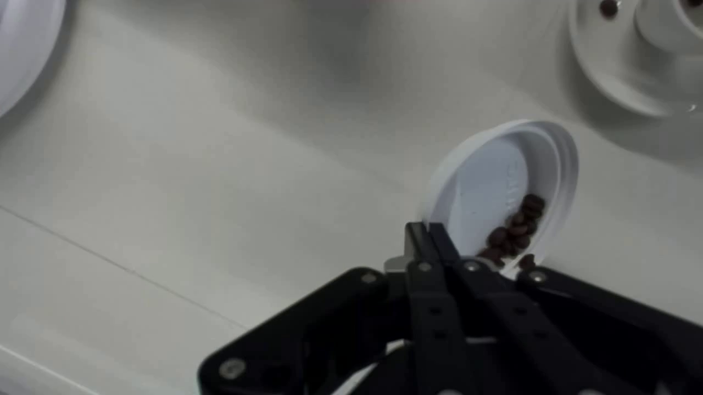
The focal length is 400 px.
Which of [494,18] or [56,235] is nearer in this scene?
[494,18]

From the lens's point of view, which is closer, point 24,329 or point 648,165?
point 648,165

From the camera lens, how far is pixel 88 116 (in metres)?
0.270

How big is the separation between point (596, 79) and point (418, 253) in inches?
6.68

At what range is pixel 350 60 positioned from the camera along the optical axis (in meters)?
0.256

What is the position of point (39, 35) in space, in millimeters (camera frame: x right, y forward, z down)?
(-189, 243, -99)

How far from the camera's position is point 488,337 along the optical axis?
0.102 metres

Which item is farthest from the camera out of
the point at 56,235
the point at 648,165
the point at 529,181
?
the point at 56,235

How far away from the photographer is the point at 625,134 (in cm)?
24.6

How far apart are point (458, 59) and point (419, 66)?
0.024 metres

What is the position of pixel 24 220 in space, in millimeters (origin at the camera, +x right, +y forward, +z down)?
(-227, 278, 14)

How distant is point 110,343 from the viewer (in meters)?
0.284

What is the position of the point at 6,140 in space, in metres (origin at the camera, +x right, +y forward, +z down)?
(-0.236, 0.275, -0.040)

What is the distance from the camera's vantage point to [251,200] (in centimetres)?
26.6

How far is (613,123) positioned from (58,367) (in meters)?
0.407

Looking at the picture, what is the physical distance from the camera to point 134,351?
0.282m

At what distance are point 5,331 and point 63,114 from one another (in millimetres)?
163

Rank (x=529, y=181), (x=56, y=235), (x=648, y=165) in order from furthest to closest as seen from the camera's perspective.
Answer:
(x=56, y=235) > (x=648, y=165) > (x=529, y=181)

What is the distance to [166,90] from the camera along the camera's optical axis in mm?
265

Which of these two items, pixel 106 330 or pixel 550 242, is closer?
pixel 550 242

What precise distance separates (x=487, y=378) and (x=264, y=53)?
0.234 m

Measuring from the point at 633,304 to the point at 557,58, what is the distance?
188 millimetres

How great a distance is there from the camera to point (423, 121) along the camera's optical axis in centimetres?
25.7
